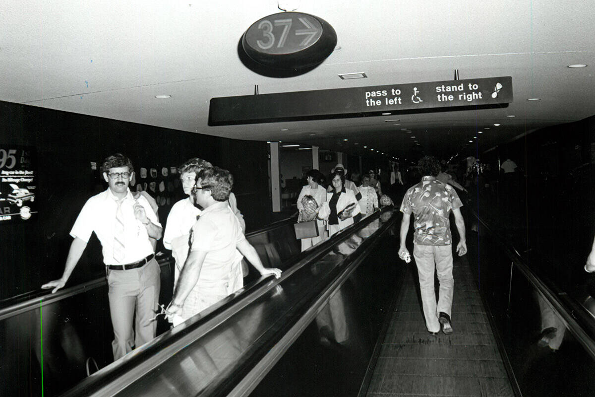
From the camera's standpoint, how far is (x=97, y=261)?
281 inches

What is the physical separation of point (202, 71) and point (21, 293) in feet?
11.9

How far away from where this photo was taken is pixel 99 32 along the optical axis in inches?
124

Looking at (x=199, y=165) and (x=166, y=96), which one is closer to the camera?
(x=199, y=165)

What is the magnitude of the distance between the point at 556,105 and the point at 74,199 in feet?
25.2

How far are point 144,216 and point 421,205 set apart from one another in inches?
104

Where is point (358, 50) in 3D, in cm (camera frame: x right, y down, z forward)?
(50, -121, 389)

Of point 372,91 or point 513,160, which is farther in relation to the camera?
point 513,160

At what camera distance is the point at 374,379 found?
3.91m

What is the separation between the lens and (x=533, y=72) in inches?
195

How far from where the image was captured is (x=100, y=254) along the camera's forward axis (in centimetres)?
723

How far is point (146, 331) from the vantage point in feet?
12.3

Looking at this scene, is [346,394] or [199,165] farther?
[199,165]

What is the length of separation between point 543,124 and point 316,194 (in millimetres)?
7298

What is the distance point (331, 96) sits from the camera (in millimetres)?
4789

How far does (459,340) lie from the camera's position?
15.5 ft

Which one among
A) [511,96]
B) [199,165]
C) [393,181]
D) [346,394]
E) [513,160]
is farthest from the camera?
[393,181]

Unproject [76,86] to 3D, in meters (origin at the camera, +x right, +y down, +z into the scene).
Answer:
(-2.26, -1.15, 4.87)

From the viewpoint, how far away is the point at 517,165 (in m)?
20.7

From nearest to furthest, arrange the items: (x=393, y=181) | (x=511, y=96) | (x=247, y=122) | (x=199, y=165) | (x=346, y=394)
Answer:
(x=346, y=394) → (x=199, y=165) → (x=511, y=96) → (x=247, y=122) → (x=393, y=181)

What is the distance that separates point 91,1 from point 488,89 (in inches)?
135

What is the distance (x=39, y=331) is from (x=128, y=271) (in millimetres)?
763

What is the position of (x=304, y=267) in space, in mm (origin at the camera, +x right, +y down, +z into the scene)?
(52, 538, 3723)
